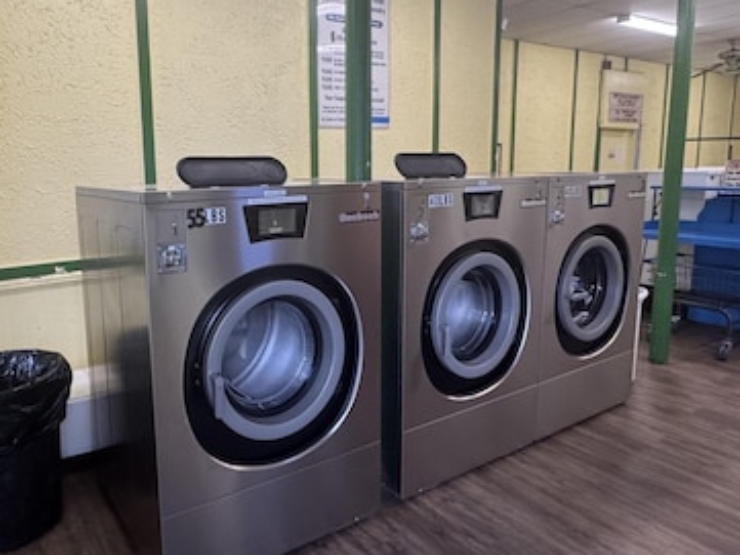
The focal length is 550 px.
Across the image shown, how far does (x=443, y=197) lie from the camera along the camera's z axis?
2256 millimetres

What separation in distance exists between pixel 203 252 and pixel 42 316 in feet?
5.28

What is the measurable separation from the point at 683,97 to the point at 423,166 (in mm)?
2473

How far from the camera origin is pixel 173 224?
60.0 inches

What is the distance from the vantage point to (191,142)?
3092 millimetres

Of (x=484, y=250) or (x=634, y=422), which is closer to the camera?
(x=484, y=250)

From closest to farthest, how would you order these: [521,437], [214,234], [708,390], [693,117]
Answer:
[214,234] → [521,437] → [708,390] → [693,117]

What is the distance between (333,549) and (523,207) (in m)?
1.63

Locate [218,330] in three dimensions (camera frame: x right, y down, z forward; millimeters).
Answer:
(-482, 162, 1664)

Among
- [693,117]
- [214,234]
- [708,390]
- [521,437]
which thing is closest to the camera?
[214,234]

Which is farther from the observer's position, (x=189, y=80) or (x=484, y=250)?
(x=189, y=80)

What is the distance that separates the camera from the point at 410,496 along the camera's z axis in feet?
8.08

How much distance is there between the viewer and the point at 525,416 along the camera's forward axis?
2.85 m

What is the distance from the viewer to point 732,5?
17.3 ft

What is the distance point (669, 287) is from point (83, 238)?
379 centimetres

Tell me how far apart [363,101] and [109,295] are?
4.42 ft

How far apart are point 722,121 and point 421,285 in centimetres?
896

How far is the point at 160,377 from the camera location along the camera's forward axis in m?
1.58

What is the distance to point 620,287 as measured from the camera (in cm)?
318

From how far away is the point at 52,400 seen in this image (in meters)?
1.97

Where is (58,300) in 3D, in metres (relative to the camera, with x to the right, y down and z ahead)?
(-1.65, 0.12, 2.68)

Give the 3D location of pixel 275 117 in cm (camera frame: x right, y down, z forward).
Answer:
(-63, -105, 344)

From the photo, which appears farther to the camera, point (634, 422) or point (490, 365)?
point (634, 422)
